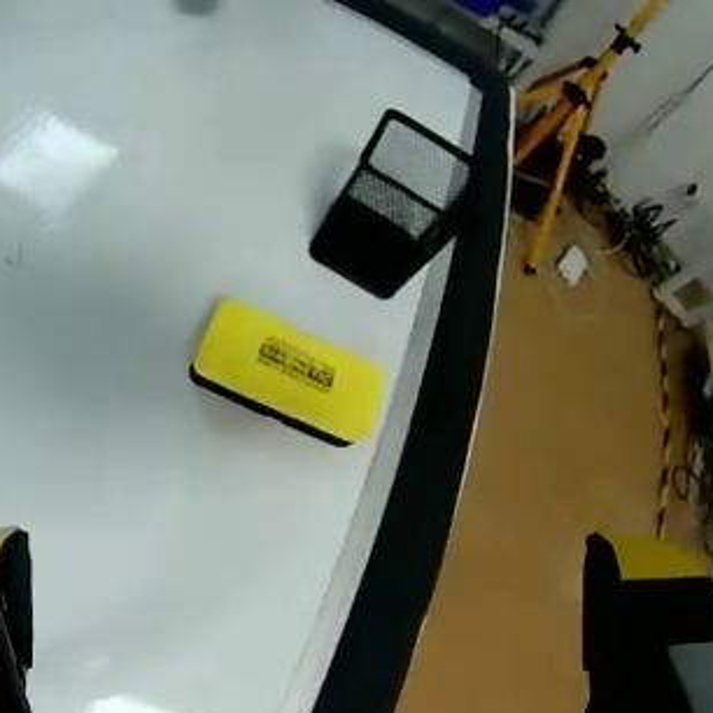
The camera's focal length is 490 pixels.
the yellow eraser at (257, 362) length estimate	111mm
